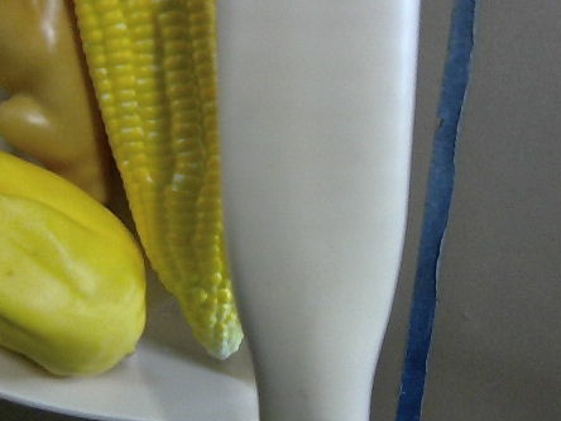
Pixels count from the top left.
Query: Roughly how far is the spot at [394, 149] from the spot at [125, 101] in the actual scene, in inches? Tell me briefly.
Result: Straight-line distance, the spot at [394, 149] to the spot at [125, 101]: 4 in.
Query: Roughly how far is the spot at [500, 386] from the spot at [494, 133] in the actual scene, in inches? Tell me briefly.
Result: Straight-line distance, the spot at [500, 386] to the spot at [494, 133]: 4 in.
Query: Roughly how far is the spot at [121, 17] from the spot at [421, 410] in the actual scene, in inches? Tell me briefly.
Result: Straight-line distance, the spot at [121, 17] to the spot at [421, 410]: 8 in.
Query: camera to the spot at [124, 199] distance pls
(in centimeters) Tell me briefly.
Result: The estimated depth of the spot at [124, 199] from the camera is 20 cm.
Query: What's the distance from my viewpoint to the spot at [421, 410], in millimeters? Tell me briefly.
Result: The spot at [421, 410] appears at a camera distance of 248 mm.
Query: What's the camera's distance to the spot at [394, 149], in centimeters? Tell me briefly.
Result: Along the camera's viewing axis, the spot at [394, 149] is 10 cm out.
